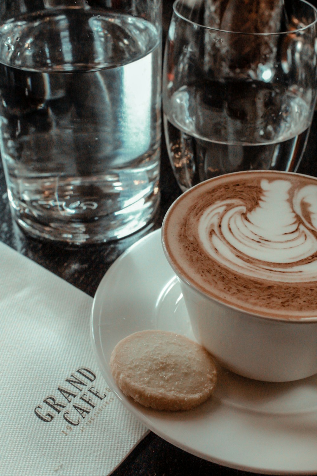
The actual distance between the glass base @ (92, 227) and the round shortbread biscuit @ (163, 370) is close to 0.136 metres.
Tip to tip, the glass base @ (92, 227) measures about 0.075 metres.
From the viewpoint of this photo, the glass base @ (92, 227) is 0.406 metres away.
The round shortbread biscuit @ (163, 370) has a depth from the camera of 0.290 metres.
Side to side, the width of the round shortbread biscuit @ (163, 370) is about 0.044 metres.
